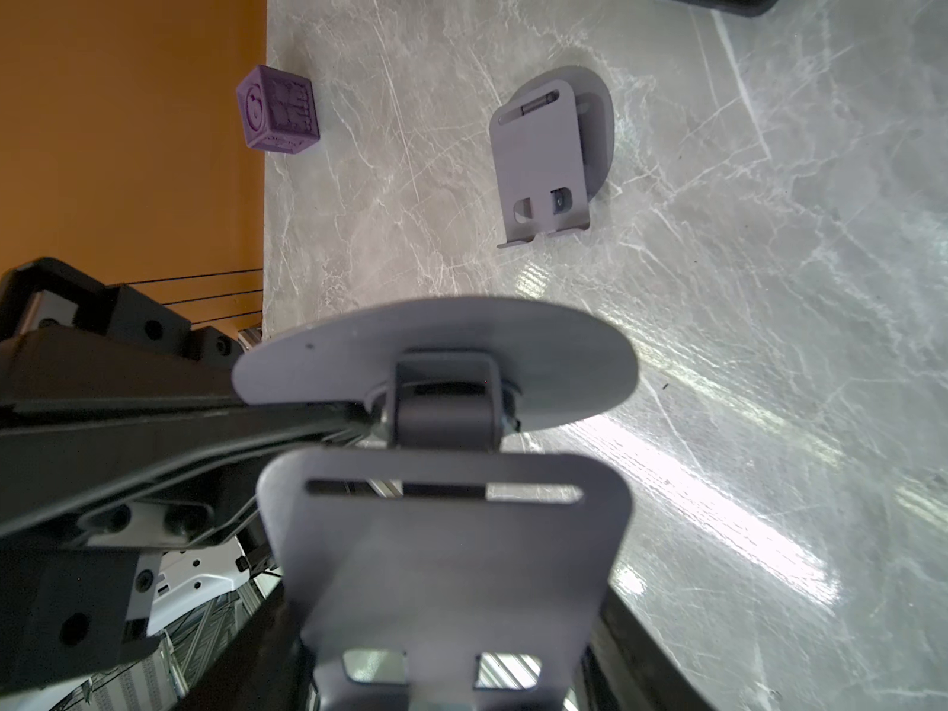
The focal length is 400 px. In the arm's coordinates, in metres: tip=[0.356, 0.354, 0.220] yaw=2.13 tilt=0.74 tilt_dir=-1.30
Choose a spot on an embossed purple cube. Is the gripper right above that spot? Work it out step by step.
Embossed purple cube: at (276, 95)
Where the gripper would land: (446, 574)
Error right in the image: about -0.357 m
Error up in the image: about 0.189 m
Image right, in the arm's axes = (cos(yaw), sin(yaw)) = (cos(2.13), sin(2.13)) = (-0.531, 0.848)
Image up, in the arm's axes = (-sin(yaw), cos(yaw)) = (-0.848, -0.531)
Move = error right * image right + error up * image up = -0.357 * (-0.531, 0.848) + 0.189 * (-0.848, -0.531) = (0.029, -0.403) m
Target = tip + move = (0.356, 0.354) + (0.029, -0.403) = (0.385, -0.049) m
Distance to move = sqrt(0.029^2 + (-0.403)^2) = 0.404 m
Lined up (within 0.02 m)? 0.404 >= 0.02, so no
